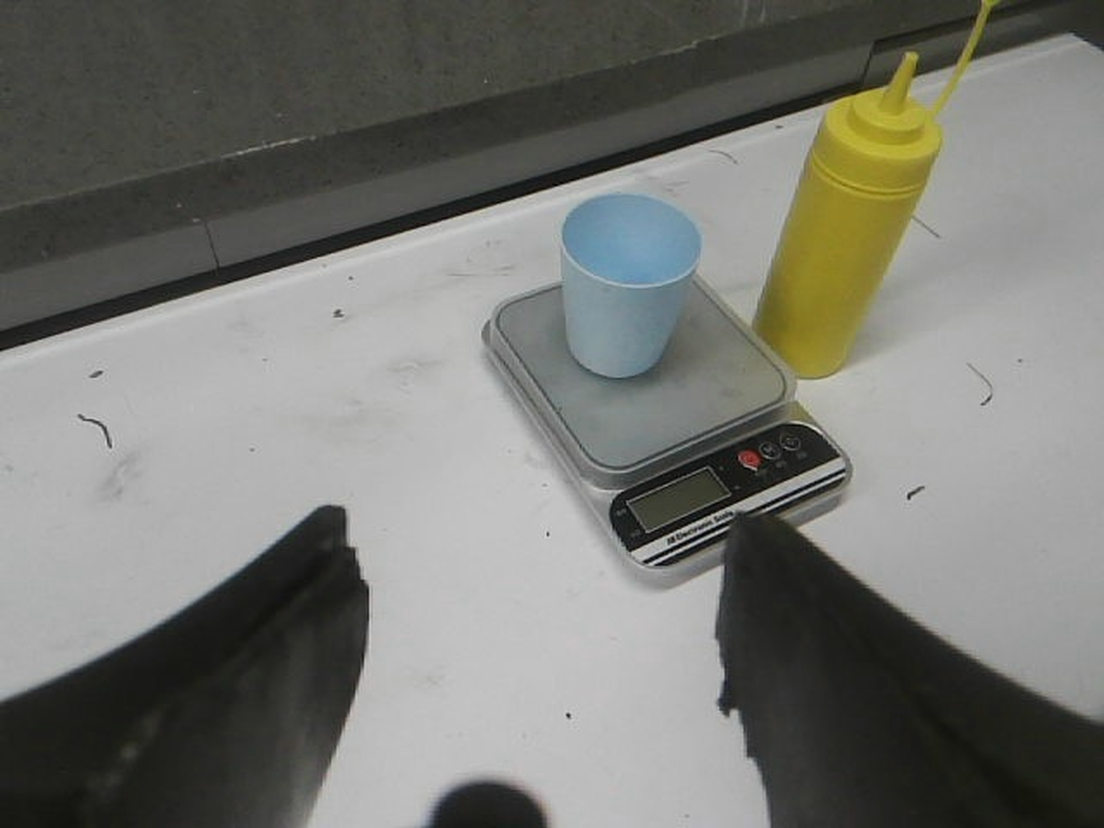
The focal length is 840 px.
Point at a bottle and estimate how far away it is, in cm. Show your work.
Pixel: (875, 145)
Endpoints: (810, 150), (917, 196)
Apparent size = √((917 - 810)² + (196 - 150)²) = 116 px
Actual size ≈ 6.1 cm
Distance from the camera = focal length × actual size / apparent size = 840 × 6.1 / 116 = 44.2 cm
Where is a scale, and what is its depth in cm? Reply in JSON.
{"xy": [687, 444], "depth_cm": 45.7}
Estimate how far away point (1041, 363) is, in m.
0.56
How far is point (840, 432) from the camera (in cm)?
51.5
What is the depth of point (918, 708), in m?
0.07
